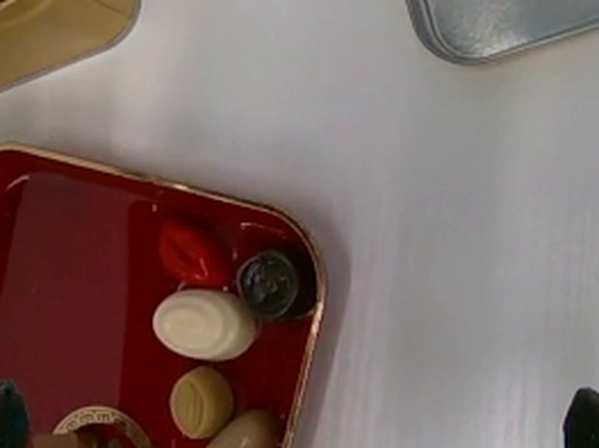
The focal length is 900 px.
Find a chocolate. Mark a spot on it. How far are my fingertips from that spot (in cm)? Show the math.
Where the fingertips would meet: at (291, 409), depth ≈ 14.9 cm
Chocolate: at (276, 278), depth ≈ 30.9 cm
Forward = object depth − fingertip depth = 30.9 − 14.9 = 16.0 cm
Right of the fingertips ≈ -0.8 cm
Down from the fingertips ≈ -2.6 cm
Distance = √(forward² + right² + down²) = √(16.0² + (-0.8)² + (-2.6)²) = 16.2 cm
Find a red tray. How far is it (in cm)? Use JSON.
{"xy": [55, 280], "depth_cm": 36.2}
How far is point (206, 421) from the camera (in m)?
0.320
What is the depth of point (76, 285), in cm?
35.8
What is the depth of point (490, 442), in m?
0.298
